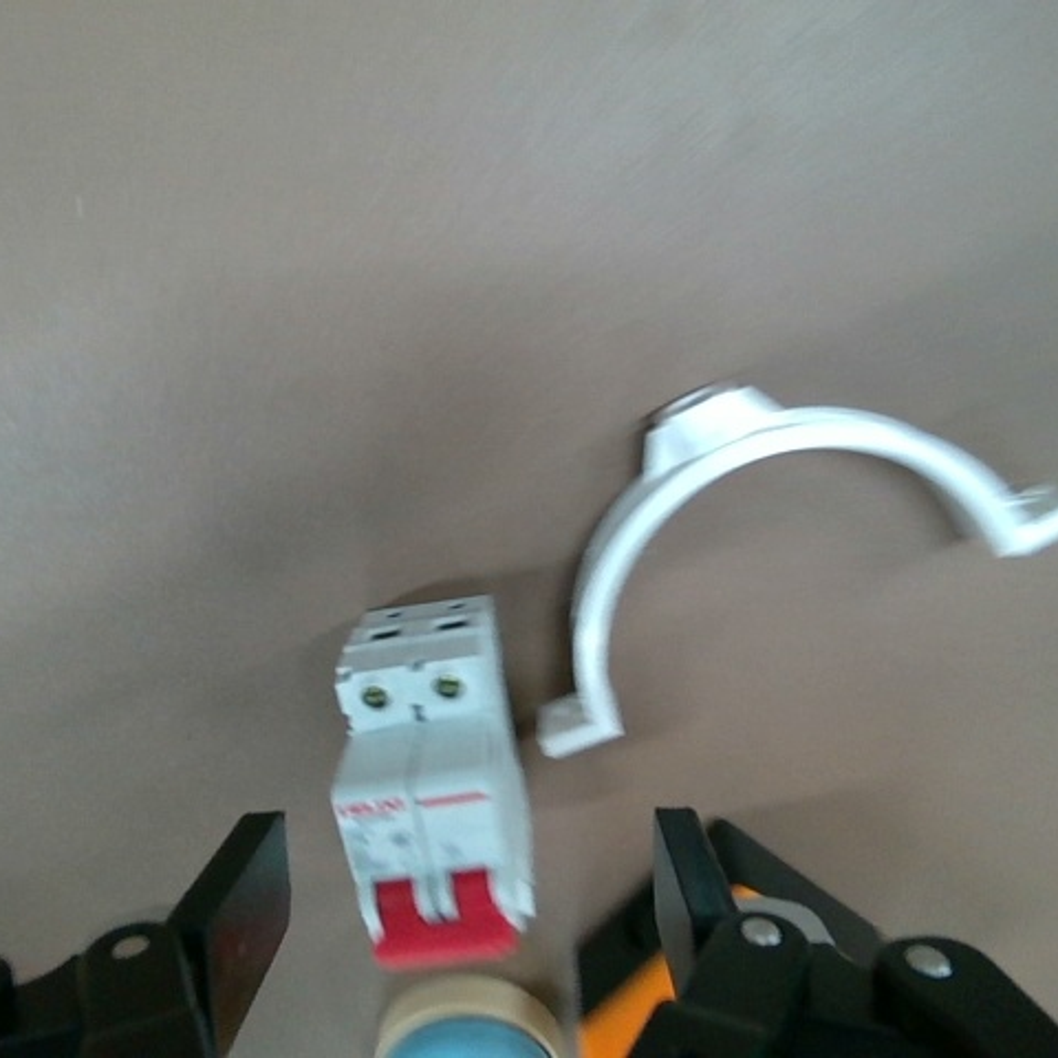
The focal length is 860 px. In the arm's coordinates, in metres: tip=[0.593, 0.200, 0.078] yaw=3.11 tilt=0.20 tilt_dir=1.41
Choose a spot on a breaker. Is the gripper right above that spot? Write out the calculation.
Breaker: pixel (428, 783)
Where the gripper would land: (477, 768)
Error right in the image ≈ -0.011 m
Error up in the image ≈ -0.002 m
Image right, in the arm's axes = (cos(yaw), sin(yaw)) = (cos(3.11), sin(3.11)) = (-1.000, 0.032)
Image up, in the arm's axes = (-sin(yaw), cos(yaw)) = (-0.032, -1.000)
Move = error right × image right + error up × image up = -0.011 × (-1.000, 0.032) + (-0.002) × (-0.032, -1.000) = (0.011, 0.002) m
Target = tip + move = (0.593, 0.200) + (0.011, 0.002) = (0.604, 0.202) m
Distance to move = √(0.011² + 0.002²) = 0.011 m
Lined up (within 0.02 m)? 0.011 < 0.02, so yes
